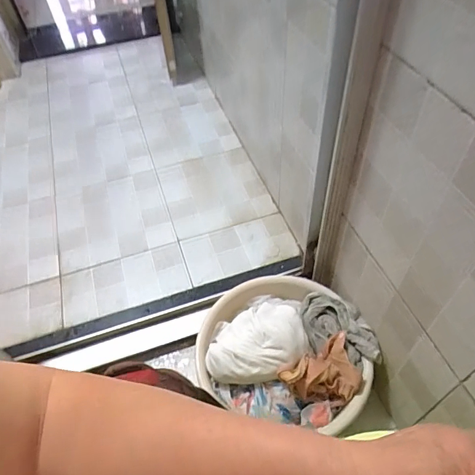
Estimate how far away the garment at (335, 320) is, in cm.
75.0
